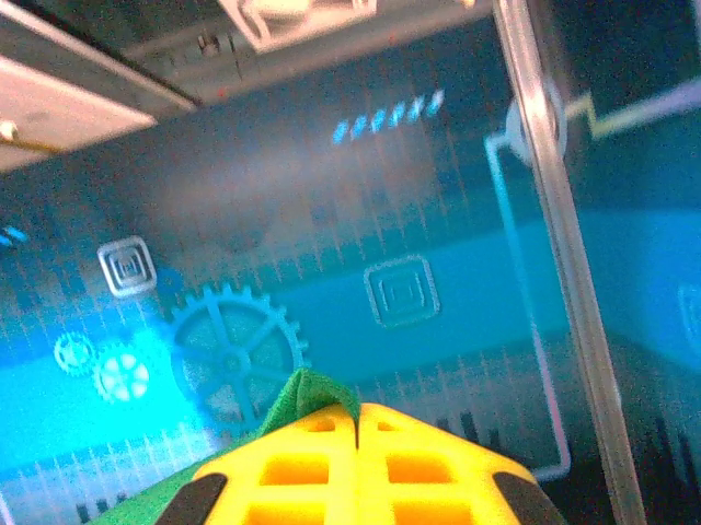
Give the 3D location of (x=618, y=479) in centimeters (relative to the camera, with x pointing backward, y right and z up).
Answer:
(-73.3, 46.0, -36.8)

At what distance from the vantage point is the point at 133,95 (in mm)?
3083

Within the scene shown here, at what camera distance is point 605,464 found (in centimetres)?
74.2

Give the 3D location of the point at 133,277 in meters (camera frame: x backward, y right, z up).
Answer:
(-0.756, -0.389, -0.018)

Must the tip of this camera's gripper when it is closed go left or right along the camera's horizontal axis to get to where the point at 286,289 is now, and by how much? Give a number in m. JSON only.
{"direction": "left", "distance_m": 0.115}

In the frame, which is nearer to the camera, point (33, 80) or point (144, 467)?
point (144, 467)

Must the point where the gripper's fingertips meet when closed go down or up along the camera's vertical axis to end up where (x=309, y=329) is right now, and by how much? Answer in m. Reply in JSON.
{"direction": "down", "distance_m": 0.075}

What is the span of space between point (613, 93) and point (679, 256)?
209mm

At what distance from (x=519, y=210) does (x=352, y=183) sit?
27.8 cm

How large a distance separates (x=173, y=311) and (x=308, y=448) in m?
0.758

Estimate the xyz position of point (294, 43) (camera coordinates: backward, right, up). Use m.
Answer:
(-3.067, -0.418, 1.613)

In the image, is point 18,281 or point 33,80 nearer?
point 18,281

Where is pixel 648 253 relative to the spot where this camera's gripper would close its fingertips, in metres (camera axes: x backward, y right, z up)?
(-0.432, 0.366, 0.052)

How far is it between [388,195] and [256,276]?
264 millimetres

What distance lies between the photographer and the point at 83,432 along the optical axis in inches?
31.51

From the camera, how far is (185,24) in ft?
9.335

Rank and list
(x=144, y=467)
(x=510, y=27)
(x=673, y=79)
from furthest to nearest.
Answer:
(x=144, y=467)
(x=510, y=27)
(x=673, y=79)

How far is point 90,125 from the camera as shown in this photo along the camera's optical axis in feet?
9.742

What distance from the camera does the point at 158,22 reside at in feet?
9.310

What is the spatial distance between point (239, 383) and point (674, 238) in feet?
2.240

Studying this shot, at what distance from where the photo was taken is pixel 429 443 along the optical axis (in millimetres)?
72

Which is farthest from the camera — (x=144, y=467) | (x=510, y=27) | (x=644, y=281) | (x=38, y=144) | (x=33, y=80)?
(x=38, y=144)

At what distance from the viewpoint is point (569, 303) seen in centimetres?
71.1

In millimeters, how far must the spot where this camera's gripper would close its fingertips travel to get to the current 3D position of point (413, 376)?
685

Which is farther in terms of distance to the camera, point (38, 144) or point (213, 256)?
point (38, 144)

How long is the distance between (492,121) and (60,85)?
2.776 m

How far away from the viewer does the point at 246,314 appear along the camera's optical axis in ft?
2.477
